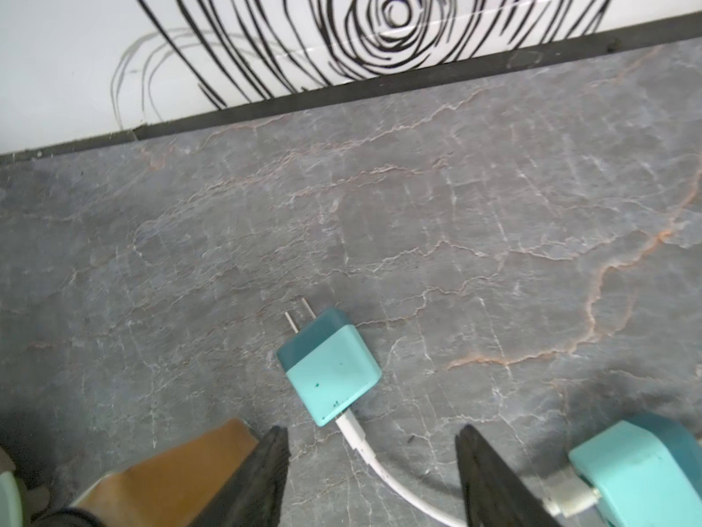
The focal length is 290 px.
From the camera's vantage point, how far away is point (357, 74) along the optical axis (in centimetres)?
24.0

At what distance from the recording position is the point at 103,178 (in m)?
0.253

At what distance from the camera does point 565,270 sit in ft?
0.522

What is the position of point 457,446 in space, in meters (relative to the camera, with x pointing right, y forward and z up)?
(0.034, 0.090, -0.054)

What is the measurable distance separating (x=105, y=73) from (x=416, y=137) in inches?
9.84

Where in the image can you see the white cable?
[363,449]

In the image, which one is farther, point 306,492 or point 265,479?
point 306,492

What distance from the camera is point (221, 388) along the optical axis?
7.54 inches

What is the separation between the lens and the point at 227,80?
0.248 m

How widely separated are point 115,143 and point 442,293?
303 mm

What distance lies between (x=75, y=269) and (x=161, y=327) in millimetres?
92

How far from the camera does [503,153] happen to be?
18.1 centimetres

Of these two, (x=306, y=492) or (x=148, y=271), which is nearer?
(x=306, y=492)

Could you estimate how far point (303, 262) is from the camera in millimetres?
197

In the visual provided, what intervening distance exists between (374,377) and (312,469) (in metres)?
0.067

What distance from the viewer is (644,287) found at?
0.148 metres

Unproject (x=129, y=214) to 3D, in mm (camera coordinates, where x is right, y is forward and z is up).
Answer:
(-169, 239, 35)

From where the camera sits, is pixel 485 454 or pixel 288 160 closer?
pixel 485 454

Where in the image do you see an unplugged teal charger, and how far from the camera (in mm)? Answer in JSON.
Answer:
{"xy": [329, 365], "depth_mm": 154}
